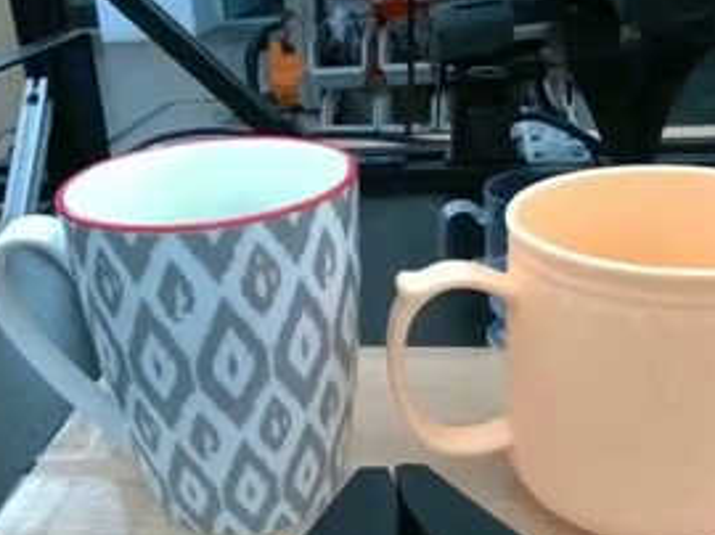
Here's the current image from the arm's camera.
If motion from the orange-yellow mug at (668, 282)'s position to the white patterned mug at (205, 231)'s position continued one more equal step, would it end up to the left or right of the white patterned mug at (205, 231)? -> left
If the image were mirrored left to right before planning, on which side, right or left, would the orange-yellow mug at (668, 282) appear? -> left
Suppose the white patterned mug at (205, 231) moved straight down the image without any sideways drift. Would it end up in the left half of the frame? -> yes
